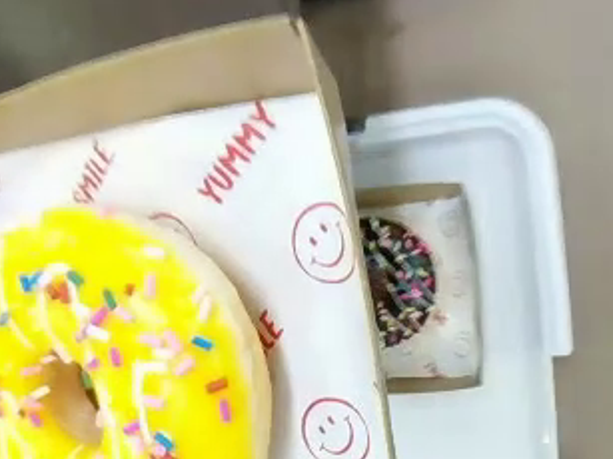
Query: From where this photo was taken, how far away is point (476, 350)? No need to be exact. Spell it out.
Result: four hundred ninety-four millimetres
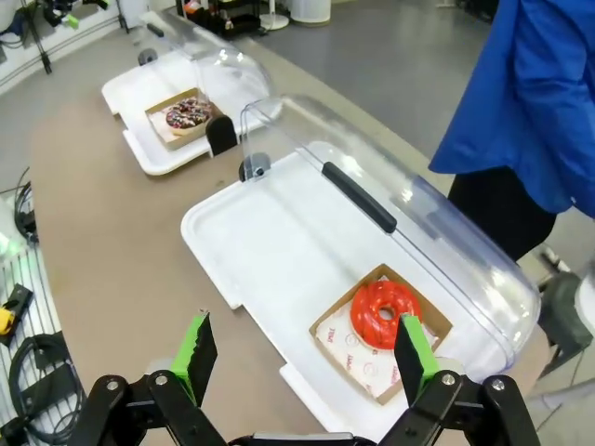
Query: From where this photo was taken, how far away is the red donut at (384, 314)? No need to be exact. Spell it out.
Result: four hundred sixteen millimetres
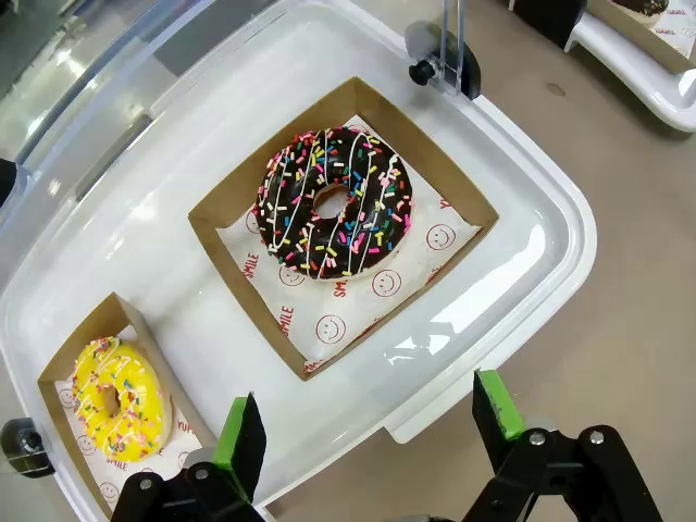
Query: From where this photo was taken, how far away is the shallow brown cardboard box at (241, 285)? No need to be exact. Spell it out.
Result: two hundred thirty-five millimetres
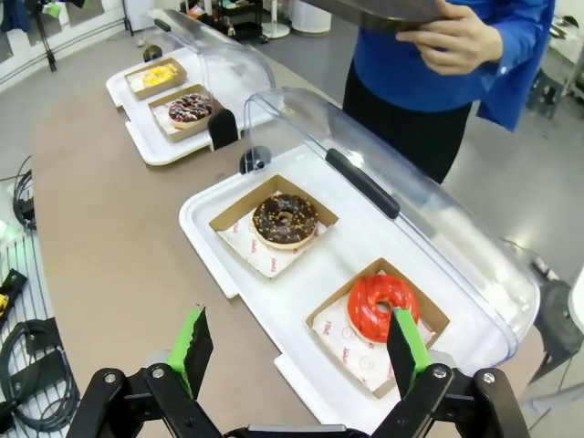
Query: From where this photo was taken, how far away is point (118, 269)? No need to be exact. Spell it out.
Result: four hundred fifty-one millimetres
